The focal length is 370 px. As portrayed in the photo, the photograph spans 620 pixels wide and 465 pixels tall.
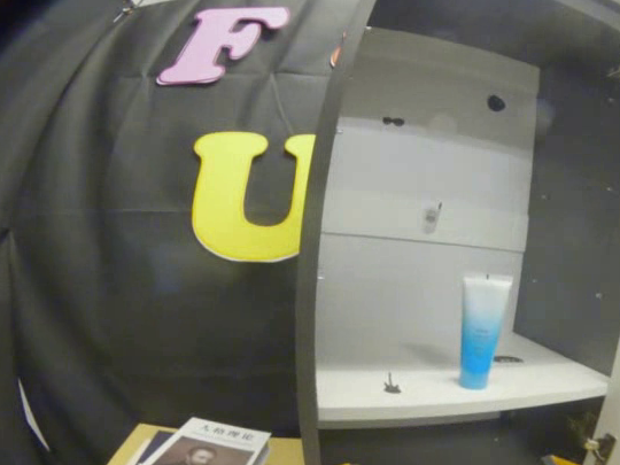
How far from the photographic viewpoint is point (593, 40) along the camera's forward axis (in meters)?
0.42

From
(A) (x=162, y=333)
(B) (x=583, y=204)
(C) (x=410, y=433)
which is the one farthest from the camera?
(A) (x=162, y=333)

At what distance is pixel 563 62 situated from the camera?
0.53 metres

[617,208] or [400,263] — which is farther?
[400,263]

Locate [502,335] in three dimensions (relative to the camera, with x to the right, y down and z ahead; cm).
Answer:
(34.0, 20.9, 56.6)

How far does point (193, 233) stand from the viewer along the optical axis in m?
0.84

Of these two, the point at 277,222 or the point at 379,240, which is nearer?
the point at 379,240

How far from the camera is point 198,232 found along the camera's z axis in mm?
843

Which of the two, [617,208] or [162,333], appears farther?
[162,333]

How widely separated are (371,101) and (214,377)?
746 millimetres

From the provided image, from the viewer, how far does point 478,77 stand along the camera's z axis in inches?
24.70

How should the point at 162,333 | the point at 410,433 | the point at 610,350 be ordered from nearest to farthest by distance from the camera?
the point at 610,350, the point at 410,433, the point at 162,333

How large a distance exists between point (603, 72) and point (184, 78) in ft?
3.18

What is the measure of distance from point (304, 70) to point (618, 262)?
0.90 m

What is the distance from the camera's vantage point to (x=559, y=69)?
0.54 m

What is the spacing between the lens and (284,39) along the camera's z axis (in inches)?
37.04

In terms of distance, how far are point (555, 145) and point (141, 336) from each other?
1.00 m

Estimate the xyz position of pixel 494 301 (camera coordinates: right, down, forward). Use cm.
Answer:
(18.7, 7.8, 33.4)

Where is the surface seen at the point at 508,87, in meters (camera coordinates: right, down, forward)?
(0.362, -0.358, 0.624)

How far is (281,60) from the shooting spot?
3.046 ft

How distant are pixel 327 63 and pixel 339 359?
0.86 m

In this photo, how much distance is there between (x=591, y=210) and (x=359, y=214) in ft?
1.22

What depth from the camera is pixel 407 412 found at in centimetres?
29.7
